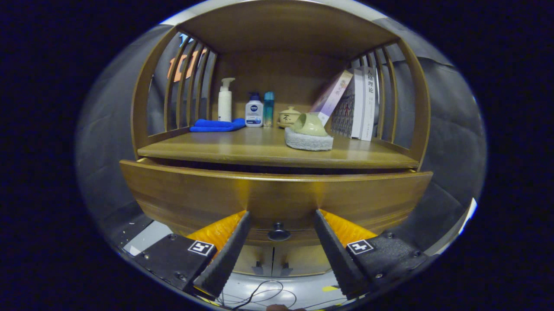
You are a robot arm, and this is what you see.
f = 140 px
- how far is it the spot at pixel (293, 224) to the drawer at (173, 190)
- The distance of the spot at pixel (293, 224) from the drawer at (173, 190) is about 14.8 cm.
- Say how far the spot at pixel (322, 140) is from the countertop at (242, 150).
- The direct distance between the spot at pixel (322, 140) and the countertop at (242, 150) works out to 11.2 cm.
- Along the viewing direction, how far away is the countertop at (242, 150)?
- The distance between the lens and the countertop at (242, 150) is 17.9 cm.
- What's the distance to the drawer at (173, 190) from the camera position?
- The image puts the drawer at (173, 190) at a depth of 12.2 cm.
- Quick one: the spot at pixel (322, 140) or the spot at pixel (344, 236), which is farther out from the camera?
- Ranking the spot at pixel (344, 236) and the spot at pixel (322, 140) by depth, the farther comes out as the spot at pixel (322, 140).
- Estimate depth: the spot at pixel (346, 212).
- The z-distance from the camera to the spot at pixel (346, 212) is 13.7 cm.
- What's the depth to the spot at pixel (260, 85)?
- The camera sees the spot at pixel (260, 85) at a depth of 43.7 cm.
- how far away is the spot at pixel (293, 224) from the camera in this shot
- From the lens, the spot at pixel (293, 224) is about 14.0 cm away.
